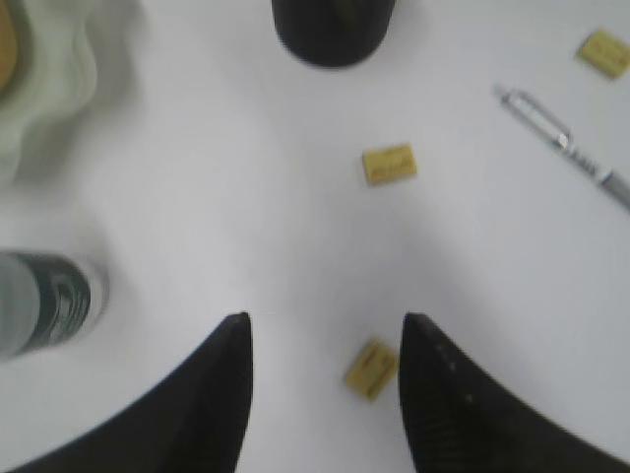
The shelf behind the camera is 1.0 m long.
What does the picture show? Two black gripper fingers are over a white surface with small yellow blocks, a slim pen-like object, a pale scalloped dish, a dark round object and a shiny cylinder.
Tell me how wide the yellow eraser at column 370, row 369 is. ~2.3 cm.
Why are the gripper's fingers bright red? They're black, not red.
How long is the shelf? 1.0 m
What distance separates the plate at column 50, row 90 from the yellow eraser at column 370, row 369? ~26.2 cm.
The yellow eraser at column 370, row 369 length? ~3.4 cm.
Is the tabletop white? Yes, the tabletop is white.
